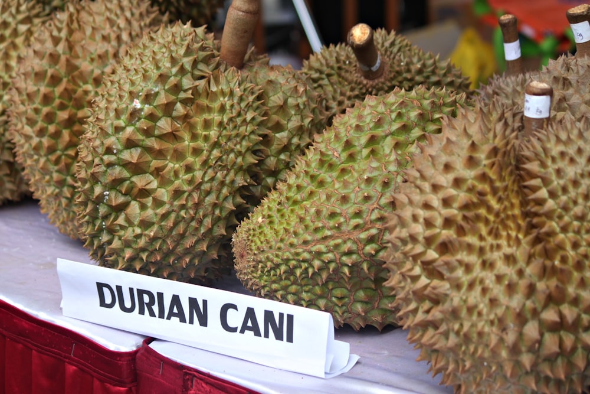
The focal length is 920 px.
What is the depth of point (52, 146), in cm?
99.7
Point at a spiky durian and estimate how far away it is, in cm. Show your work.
Position in the image: (200, 147)
Edges: (106, 264), (253, 55)
Size in the image = √((253 - 106)² + (264 - 55)²) = 256 px
Physical size ≈ 24.8 cm
Distance = focal length × physical size / size in the image = 920 × 24.8 / 256 = 89.1 cm
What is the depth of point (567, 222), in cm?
70.2
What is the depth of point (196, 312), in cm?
81.8
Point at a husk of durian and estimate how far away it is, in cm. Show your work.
Position in the image: (338, 210)
Edges: (285, 300), (420, 86)
Size in the image = √((420 - 285)² + (300 - 86)²) = 253 px
Physical size ≈ 23.0 cm
Distance = focal length × physical size / size in the image = 920 × 23.0 / 253 = 83.6 cm
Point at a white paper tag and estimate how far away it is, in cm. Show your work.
Position in the image: (206, 318)
Edges: (59, 282), (357, 358)
Size in the image = √((357 - 59)² + (358 - 282)²) = 308 px
Physical size ≈ 27.2 cm
Distance = focal length × physical size / size in the image = 920 × 27.2 / 308 = 81.2 cm
